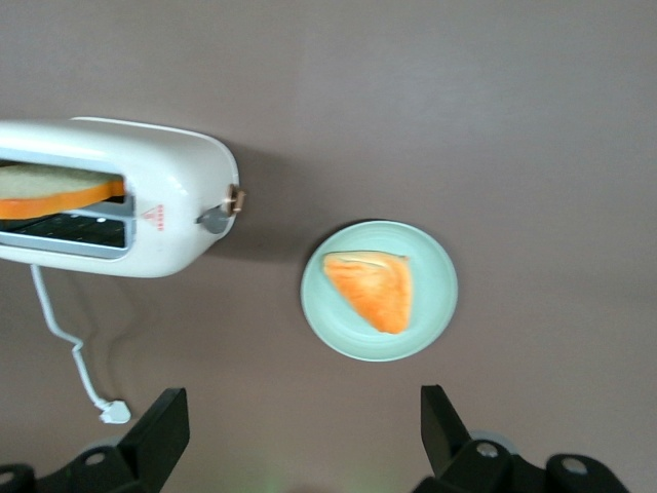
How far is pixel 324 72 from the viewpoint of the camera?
0.459 meters

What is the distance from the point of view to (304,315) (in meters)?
0.555

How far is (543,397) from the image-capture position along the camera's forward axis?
0.583 metres

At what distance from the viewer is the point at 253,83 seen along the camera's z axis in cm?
46.5

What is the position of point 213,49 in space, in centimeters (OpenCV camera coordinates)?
(-13.9, -22.9, 45.5)

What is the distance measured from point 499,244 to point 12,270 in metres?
0.664

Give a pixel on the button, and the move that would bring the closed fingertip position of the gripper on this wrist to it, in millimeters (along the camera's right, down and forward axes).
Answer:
(214, 218), offset (-99, -80, 208)

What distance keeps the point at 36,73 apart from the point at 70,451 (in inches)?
22.43

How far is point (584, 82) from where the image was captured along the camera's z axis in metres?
0.456

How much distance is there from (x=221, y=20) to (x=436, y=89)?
0.260 m

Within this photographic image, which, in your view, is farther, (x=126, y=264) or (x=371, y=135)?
(x=371, y=135)

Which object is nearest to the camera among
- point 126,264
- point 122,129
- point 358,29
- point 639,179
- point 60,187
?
point 60,187

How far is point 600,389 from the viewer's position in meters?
0.577

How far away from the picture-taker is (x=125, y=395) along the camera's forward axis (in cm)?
60.3

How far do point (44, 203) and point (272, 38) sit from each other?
11.72 inches

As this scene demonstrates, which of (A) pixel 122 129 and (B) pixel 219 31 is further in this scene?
(B) pixel 219 31

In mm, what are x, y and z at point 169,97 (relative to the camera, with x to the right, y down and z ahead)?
(-196, -180, 471)

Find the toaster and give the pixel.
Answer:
(154, 195)

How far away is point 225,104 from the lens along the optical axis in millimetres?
473

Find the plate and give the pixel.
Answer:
(436,291)
